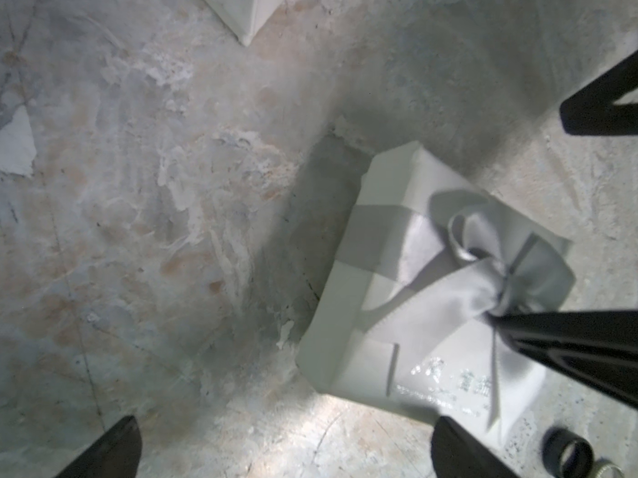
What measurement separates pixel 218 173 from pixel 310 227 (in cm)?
4.0

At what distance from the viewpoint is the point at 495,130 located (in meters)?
0.15

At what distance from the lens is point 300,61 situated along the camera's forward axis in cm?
12.3

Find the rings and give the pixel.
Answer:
[567,461]

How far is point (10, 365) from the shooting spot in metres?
0.09

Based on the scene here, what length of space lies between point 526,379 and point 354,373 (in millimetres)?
72

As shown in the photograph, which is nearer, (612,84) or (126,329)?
(126,329)

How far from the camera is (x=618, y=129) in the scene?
0.476 ft

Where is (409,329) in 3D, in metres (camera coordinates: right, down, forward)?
(0.028, 0.027, 0.100)

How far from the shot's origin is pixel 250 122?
0.12 metres

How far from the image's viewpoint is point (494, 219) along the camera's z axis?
111 mm

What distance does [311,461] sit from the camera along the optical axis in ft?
0.41

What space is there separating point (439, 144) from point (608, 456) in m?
0.18

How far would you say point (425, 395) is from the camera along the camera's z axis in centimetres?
10.3

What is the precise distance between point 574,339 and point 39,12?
0.19m

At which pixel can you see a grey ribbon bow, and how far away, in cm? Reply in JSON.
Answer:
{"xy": [475, 276], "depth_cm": 10.7}

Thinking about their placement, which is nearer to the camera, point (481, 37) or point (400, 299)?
point (400, 299)

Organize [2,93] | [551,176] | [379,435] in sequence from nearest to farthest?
[2,93] → [379,435] → [551,176]

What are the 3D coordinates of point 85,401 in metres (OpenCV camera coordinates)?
(-0.082, 0.054, 0.098)
